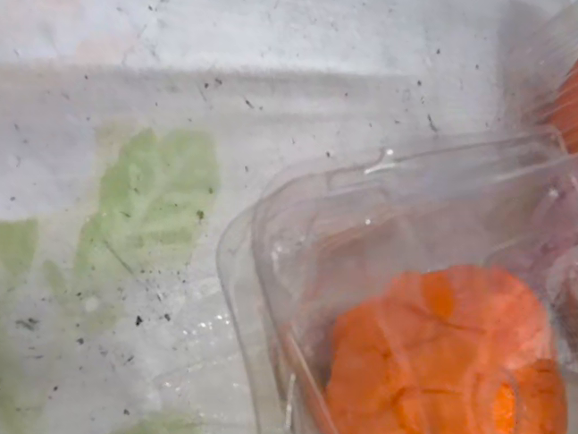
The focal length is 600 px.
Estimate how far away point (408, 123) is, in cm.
21.1
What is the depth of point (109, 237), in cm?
13.8
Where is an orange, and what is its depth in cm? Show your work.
Pixel: (447, 406)
Endpoints: (324, 393), (565, 393)
Apparent size = 565 − 324 = 241 px
Physical size ≈ 5.6 cm
Distance = focal length × physical size ÷ apparent size = 600 × 5.6 ÷ 241 = 13.9 cm
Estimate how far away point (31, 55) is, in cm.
13.5
